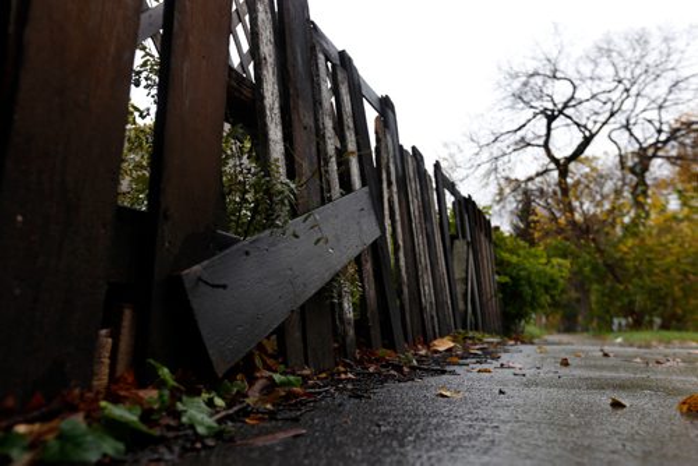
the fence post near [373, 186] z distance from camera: 3.08 metres
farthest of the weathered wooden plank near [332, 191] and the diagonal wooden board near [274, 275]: the weathered wooden plank
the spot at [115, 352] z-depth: 1.67 metres
